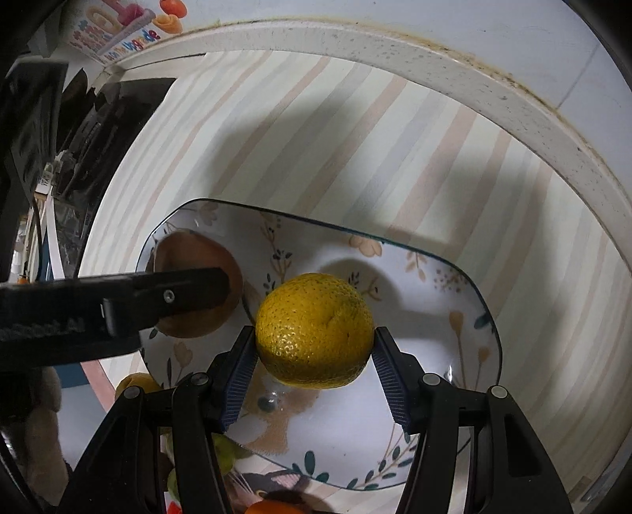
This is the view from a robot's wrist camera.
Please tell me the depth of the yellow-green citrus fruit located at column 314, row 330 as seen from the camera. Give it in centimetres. 9.3 cm
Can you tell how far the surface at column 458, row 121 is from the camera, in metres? 0.140 m
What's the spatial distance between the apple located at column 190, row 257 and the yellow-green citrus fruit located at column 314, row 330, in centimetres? 7.4 cm
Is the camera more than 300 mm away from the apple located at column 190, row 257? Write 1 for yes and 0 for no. 0
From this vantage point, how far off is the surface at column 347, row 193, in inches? 6.3 in
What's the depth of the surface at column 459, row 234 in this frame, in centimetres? 13.7 cm
